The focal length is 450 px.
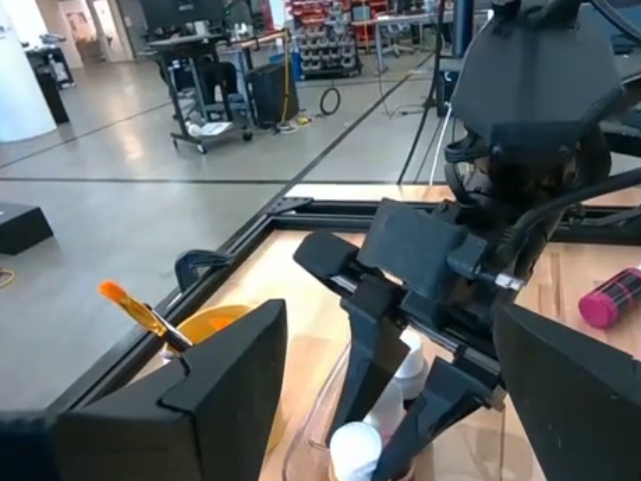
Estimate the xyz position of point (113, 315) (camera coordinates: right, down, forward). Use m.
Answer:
(-0.963, 0.352, 2.169)

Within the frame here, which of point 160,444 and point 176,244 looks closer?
point 160,444

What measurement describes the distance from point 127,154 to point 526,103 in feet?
15.97

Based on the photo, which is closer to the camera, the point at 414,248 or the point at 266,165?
the point at 414,248

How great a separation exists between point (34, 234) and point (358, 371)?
131.86 inches

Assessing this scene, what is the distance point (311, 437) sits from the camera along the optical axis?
0.37 m

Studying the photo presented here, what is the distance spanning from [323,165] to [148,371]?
10.186ft

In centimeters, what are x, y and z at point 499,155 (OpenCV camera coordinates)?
(7.9, -3.7, 19.2)

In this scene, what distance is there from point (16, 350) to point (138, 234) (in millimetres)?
1020

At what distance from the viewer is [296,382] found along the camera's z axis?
430 mm

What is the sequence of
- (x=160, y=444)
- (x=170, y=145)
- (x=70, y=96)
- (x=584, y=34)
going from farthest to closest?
1. (x=70, y=96)
2. (x=170, y=145)
3. (x=584, y=34)
4. (x=160, y=444)

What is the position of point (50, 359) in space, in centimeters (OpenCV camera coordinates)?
(-112.8, 49.8, 195.8)

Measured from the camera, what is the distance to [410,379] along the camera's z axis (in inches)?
12.50

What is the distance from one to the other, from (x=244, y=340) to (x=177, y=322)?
0.48 m

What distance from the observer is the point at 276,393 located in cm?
9.6

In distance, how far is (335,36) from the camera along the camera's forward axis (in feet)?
18.26

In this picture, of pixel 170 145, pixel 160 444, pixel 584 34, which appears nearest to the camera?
pixel 160 444

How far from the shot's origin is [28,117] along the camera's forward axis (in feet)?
17.63

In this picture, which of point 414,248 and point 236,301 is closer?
point 414,248

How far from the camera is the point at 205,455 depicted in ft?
0.21

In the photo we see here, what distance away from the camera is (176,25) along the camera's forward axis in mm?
3792

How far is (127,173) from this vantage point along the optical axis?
4.01 m

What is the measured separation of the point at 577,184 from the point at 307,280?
40.1cm
